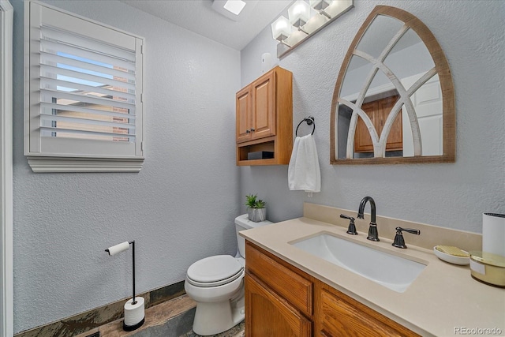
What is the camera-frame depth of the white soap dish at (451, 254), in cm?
69.0
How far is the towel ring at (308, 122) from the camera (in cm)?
133.5
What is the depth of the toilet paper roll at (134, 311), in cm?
136.9
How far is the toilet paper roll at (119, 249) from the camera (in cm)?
134.0
